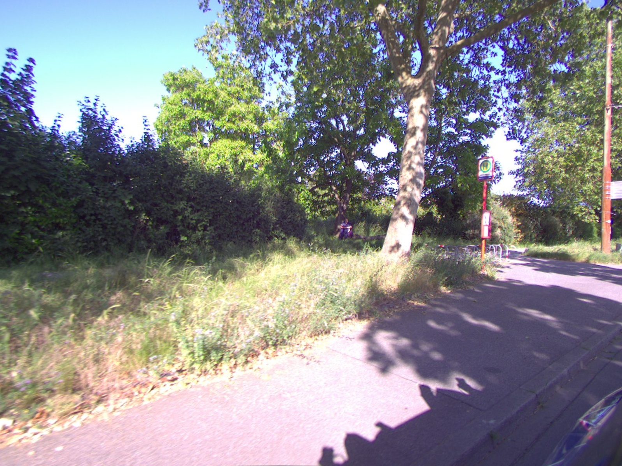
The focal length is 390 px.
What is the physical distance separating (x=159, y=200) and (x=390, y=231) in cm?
578

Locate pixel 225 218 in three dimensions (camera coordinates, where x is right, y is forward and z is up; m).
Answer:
(-2.50, 11.08, 0.40)

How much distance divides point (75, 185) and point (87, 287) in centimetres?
459

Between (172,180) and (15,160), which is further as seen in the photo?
(172,180)

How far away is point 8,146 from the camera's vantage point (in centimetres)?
738

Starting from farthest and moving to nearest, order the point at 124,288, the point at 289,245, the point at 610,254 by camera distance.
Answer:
the point at 610,254 → the point at 289,245 → the point at 124,288

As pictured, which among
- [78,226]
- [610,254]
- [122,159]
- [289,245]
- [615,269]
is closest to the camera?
[78,226]

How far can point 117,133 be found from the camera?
9.81 m

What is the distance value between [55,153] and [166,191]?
9.19 ft

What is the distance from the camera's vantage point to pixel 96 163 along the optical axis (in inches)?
349

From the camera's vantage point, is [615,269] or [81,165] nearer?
[81,165]

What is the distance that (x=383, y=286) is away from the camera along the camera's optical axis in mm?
7047

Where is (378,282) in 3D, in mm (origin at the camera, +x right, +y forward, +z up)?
(1109, 6561, -800)

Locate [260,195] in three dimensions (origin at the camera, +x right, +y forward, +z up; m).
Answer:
(-1.69, 12.69, 1.19)

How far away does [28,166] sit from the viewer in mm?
7627

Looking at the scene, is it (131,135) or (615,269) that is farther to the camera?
(615,269)

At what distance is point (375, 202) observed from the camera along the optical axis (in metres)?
27.2

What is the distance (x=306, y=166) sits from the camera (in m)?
20.9

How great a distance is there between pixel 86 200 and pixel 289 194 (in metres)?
7.01

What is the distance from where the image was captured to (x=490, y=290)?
27.9ft

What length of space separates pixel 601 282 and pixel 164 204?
11695mm

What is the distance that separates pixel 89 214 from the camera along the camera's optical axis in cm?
856

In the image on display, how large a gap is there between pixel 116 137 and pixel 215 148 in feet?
66.6
